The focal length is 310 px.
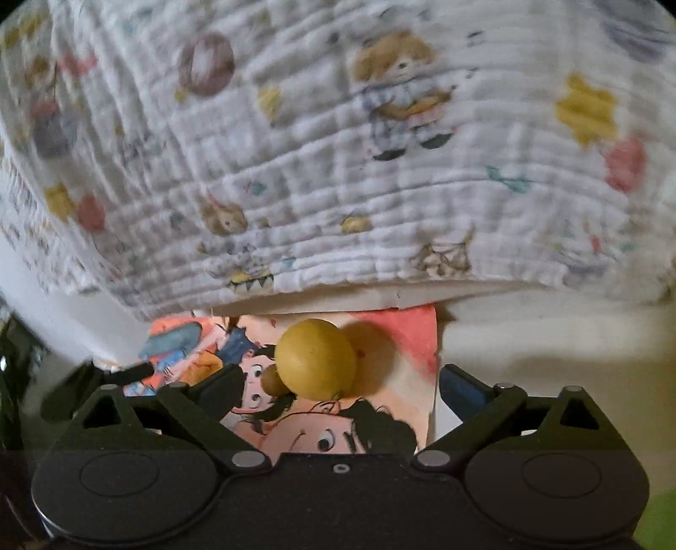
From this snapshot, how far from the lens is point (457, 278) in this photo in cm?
16.9

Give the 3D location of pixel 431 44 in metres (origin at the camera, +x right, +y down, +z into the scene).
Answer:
(0.032, -0.090, 0.085)

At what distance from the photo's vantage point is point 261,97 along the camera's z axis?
0.391 feet

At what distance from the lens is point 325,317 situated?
269 millimetres

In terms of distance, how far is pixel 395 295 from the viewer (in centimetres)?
21.2

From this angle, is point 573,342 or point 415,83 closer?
point 415,83

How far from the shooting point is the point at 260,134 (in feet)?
0.439

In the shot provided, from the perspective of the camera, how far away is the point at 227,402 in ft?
0.344

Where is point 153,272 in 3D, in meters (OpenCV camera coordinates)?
(-0.135, -0.014, 0.197)

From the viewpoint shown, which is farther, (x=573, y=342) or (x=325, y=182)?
(x=573, y=342)

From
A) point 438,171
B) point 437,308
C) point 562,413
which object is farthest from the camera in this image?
point 437,308

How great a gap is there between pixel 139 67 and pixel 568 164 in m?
0.211

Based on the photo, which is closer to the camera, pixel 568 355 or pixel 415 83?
pixel 415 83

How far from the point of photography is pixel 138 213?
17.1 cm

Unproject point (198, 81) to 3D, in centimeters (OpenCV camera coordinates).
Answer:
(-6.9, -10.1, 11.5)

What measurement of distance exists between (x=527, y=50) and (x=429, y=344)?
0.639ft

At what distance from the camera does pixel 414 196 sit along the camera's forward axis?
0.140 metres

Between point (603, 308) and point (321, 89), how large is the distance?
22.8 cm

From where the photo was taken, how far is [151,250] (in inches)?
7.41

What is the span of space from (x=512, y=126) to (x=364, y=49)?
64mm

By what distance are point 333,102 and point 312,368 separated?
156 millimetres

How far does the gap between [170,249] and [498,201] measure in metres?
0.197

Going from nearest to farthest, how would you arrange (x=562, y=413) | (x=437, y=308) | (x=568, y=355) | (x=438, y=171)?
(x=562, y=413) → (x=438, y=171) → (x=568, y=355) → (x=437, y=308)
